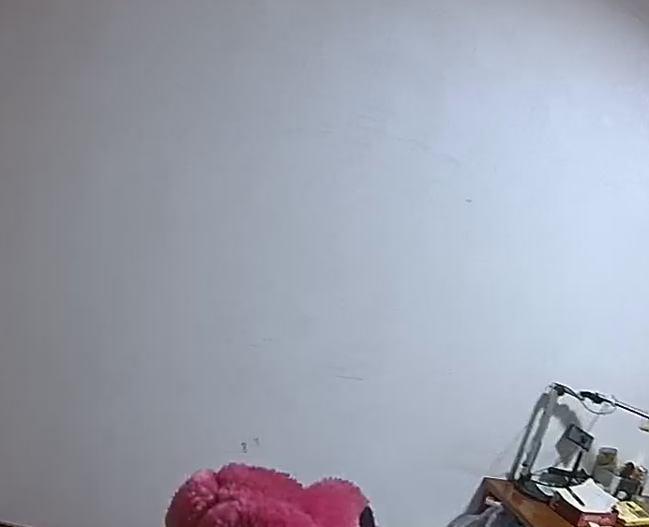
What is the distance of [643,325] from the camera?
2173 millimetres

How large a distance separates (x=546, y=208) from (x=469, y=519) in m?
1.19

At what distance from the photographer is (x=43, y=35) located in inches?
61.37

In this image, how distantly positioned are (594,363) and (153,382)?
1.67 meters

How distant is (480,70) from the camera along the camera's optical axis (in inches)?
74.75

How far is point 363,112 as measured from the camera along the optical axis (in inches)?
71.39

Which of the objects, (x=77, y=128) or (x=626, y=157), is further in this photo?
(x=626, y=157)

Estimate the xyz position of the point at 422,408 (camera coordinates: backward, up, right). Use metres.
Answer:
(-1.945, -0.496, 0.344)

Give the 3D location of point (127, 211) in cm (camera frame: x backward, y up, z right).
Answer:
(-166.4, 17.0, -58.6)

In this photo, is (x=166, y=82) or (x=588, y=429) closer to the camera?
(x=166, y=82)

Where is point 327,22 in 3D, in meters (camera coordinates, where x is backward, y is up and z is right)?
(-1.765, 0.791, 0.016)

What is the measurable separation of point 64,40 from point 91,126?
305mm

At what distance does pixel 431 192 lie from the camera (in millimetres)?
1883

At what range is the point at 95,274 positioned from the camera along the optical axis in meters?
1.65

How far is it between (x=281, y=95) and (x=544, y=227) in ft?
3.37

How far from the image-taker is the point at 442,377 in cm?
195.1

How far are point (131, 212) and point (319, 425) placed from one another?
0.92 metres

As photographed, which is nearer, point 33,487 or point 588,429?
point 33,487

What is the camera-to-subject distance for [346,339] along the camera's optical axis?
185.5 cm

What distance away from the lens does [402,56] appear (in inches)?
72.05

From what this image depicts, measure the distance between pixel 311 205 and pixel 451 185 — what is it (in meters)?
0.48
